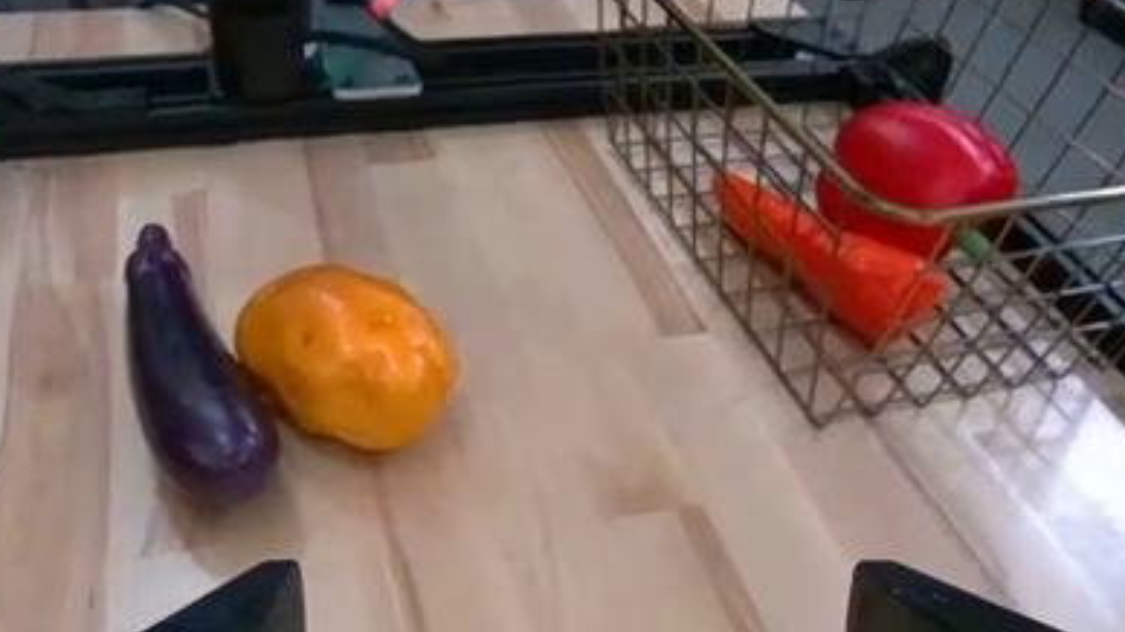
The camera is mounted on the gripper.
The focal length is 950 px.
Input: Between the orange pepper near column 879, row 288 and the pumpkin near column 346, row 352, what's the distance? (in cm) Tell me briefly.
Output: I get 23.7 cm.
